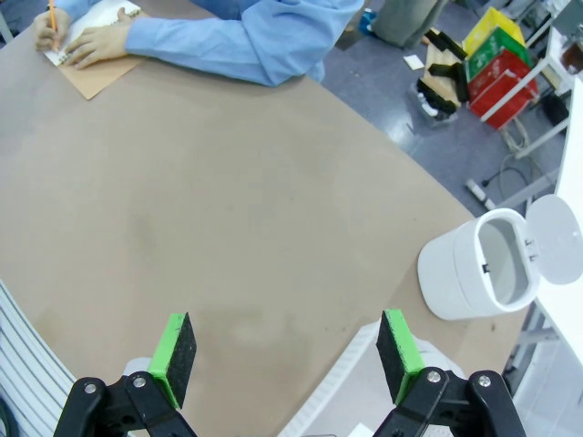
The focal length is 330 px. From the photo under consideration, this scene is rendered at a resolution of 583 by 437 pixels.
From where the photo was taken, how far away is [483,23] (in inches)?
73.22

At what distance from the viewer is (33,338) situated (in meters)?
0.337

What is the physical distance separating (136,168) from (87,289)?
0.184 m

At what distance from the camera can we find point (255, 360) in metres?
0.396

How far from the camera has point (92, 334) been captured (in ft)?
1.182

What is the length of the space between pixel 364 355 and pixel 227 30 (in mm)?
527

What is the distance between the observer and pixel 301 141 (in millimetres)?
502

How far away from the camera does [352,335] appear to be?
0.429 m

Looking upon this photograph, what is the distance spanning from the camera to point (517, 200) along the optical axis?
1.489 m

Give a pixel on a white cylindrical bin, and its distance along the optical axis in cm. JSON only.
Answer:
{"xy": [460, 272], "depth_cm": 37.3}

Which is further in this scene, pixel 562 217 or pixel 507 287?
pixel 507 287

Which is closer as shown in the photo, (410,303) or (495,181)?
(410,303)

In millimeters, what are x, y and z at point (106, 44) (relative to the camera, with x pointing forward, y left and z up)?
(452, 325, 322)

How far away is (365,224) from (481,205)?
153.8 cm

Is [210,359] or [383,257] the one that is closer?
[210,359]

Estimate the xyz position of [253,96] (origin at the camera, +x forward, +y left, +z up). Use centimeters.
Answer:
(51.1, 6.2, 21.4)

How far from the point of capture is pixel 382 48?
6.186 feet

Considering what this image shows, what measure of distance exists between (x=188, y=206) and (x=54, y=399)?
0.337 metres
